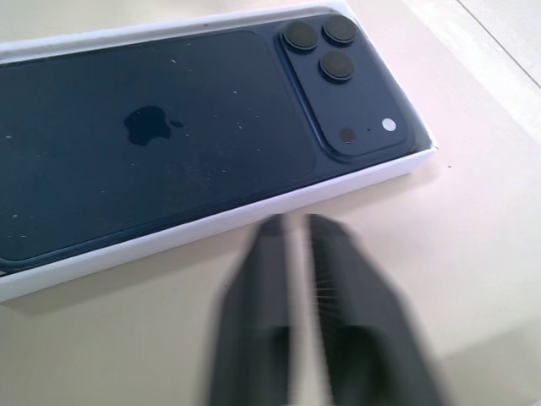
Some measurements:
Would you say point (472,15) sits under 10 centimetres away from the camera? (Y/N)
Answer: N
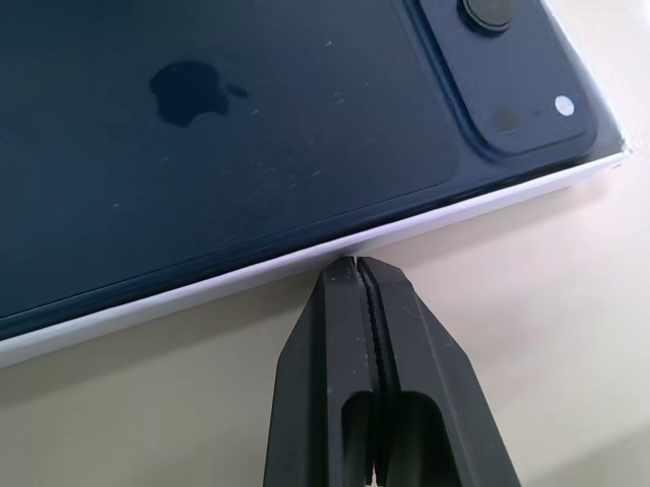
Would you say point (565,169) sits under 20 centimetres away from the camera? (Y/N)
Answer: Y
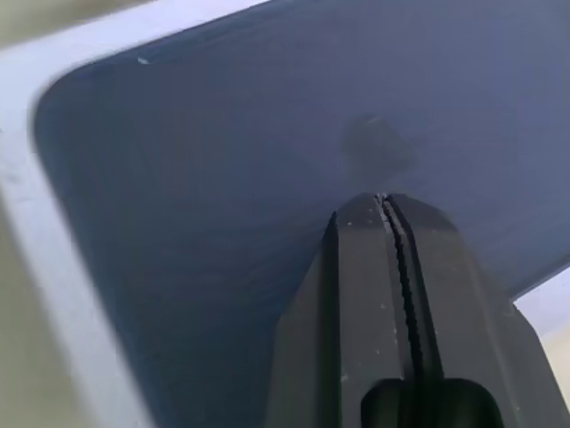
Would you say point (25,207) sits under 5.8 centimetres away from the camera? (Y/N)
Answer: N
